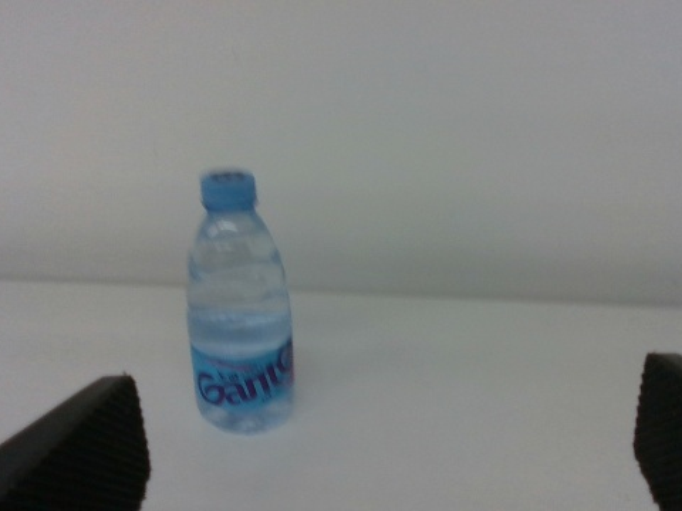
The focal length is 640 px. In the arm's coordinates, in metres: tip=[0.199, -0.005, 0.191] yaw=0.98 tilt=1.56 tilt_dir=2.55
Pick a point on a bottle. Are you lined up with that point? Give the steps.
Bottle: at (239, 304)
Spot straight below the gripper: below the picture
Offset right in the picture ~ -0.081 m
Offset up in the picture ~ 0.253 m
Picture right, in the arm's axes = (cos(yaw), sin(yaw)) = (cos(0.98), sin(0.98)) = (0.557, 0.830)
Picture up, in the arm's axes = (-sin(yaw), cos(yaw)) = (-0.830, 0.557)
Move = offset right * picture right + offset up * picture up = -0.081 * (0.557, 0.830) + 0.253 * (-0.830, 0.557) = (-0.255, 0.074) m
New position = tip + move = (0.199, -0.005) + (-0.255, 0.074) = (-0.056, 0.069) m
Distance to move = sqrt((-0.255)**2 + 0.074**2) = 0.266 m
Lined up (within 0.02 m)? 0.266 >= 0.02, so no
